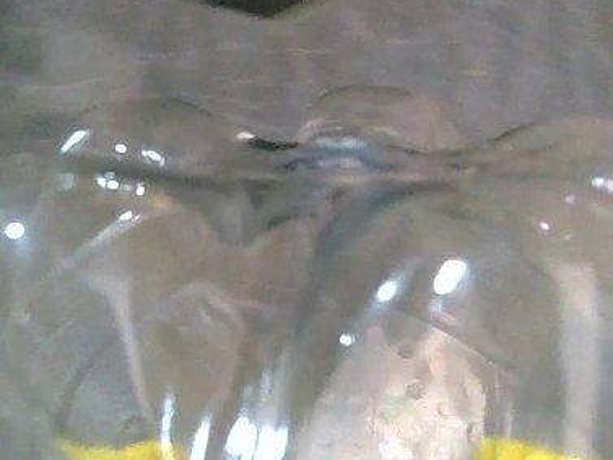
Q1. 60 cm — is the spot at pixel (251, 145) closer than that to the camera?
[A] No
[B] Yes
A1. B

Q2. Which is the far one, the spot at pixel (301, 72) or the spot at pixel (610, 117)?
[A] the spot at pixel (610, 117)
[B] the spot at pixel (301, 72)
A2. A

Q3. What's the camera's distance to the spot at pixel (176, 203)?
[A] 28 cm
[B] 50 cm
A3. A

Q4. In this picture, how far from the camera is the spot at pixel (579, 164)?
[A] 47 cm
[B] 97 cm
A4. A

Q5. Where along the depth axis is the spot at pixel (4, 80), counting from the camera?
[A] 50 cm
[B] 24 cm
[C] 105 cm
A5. B

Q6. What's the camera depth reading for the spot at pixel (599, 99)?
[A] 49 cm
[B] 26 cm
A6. A

